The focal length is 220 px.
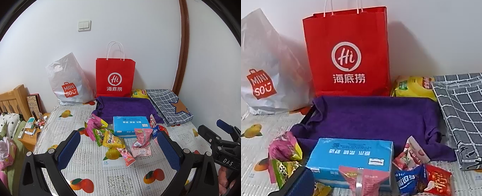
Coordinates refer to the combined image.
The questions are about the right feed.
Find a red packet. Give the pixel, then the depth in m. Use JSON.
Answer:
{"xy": [439, 181], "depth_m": 0.339}

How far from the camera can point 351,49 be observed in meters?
0.58

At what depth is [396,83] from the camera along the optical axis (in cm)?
64.7

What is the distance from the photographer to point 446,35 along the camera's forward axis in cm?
63.6

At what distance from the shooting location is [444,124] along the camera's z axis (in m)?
0.53

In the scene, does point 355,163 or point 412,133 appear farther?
point 412,133

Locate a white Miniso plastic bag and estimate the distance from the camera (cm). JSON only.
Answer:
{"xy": [259, 68], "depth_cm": 58.2}

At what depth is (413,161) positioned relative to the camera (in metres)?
0.38

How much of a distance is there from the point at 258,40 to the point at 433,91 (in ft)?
1.65

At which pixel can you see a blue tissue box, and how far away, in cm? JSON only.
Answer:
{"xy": [353, 158], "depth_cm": 38.0}

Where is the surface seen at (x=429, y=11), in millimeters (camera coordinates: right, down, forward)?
(199, -269, 613)

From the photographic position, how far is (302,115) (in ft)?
2.11

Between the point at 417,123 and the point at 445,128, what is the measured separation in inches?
2.86

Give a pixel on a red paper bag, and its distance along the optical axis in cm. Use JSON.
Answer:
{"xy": [348, 54], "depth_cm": 58.7}

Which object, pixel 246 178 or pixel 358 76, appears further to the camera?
pixel 358 76

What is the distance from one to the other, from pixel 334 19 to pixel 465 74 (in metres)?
0.42

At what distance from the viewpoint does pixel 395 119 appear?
566 millimetres

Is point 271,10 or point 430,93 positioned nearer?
point 430,93

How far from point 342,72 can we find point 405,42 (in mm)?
225

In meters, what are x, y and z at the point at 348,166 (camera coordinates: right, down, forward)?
(-0.026, 0.117, 0.367)

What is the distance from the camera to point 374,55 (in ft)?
1.88
